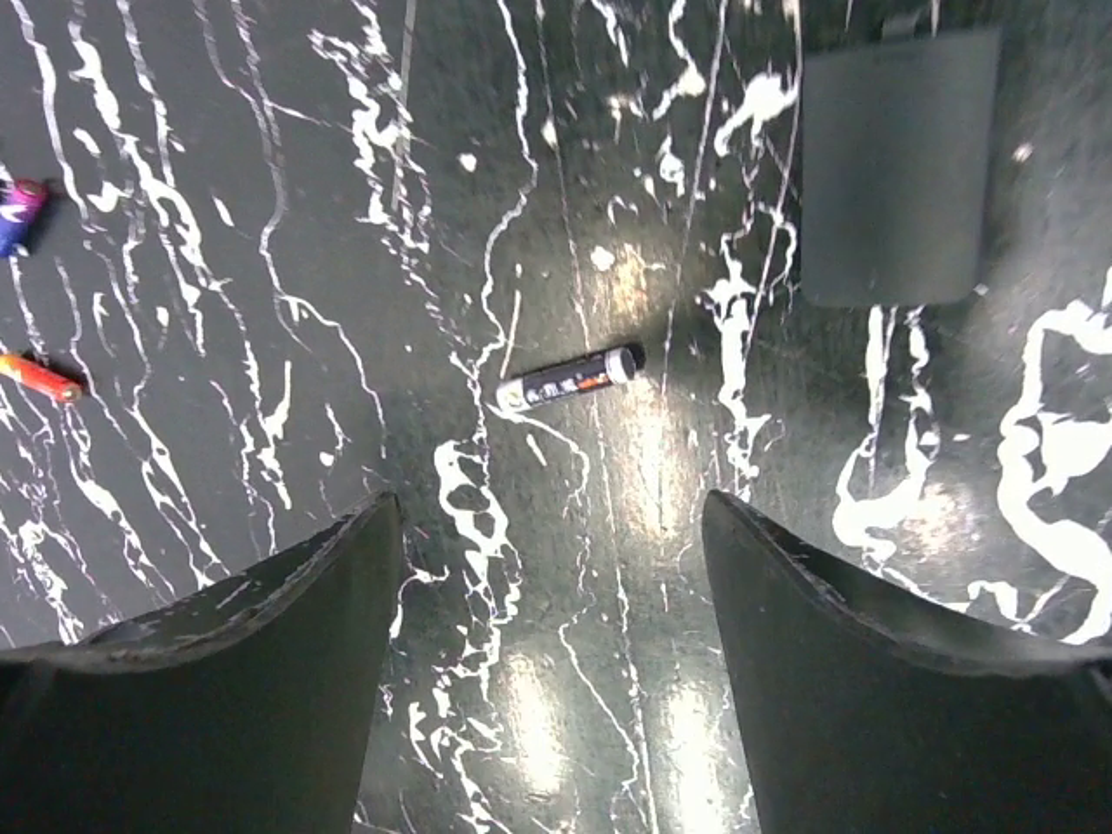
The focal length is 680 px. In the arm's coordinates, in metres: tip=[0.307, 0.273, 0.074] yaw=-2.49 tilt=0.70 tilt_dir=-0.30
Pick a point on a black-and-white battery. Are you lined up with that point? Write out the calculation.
Black-and-white battery: at (603, 369)
Where the gripper would land if lowered straight down: (648, 430)
Error right in the picture ≈ -0.010 m
Error up in the picture ≈ 0.020 m
Picture right, in the arm's axes = (cos(yaw), sin(yaw)) = (cos(-2.49), sin(-2.49)) = (-0.795, -0.606)
Picture up, in the arm's axes = (-sin(yaw), cos(yaw)) = (0.606, -0.795)
Move = error right · picture right + error up · picture up = -0.010 · (-0.795, -0.606) + 0.020 · (0.606, -0.795) = (0.020, -0.010) m
Target = tip + move = (0.307, 0.273) + (0.020, -0.010) = (0.327, 0.263) m
Length of the move = √(0.020² + (-0.010)²) = 0.022 m
Lined up (within 0.02 m)? 0.022 ≥ 0.02, so no
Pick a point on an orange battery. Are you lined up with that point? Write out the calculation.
Orange battery: at (21, 369)
Where the gripper would land if lowered straight down: (648, 430)
Error right in the picture ≈ -0.293 m
Error up in the picture ≈ -0.005 m, after correcting for the viewing angle (in raw pixels, the point is above the landing spot)
Picture right, in the arm's axes = (cos(yaw), sin(yaw)) = (cos(-2.49), sin(-2.49)) = (-0.795, -0.606)
Picture up, in the arm's axes = (-sin(yaw), cos(yaw)) = (0.606, -0.795)
Move = error right · picture right + error up · picture up = -0.293 · (-0.795, -0.606) + (-0.005) · (0.606, -0.795) = (0.230, 0.182) m
Target = tip + move = (0.307, 0.273) + (0.230, 0.182) = (0.537, 0.455) m
Length of the move = √(0.230² + 0.182²) = 0.293 m
Lined up (within 0.02 m)? 0.293 ≥ 0.02, so no
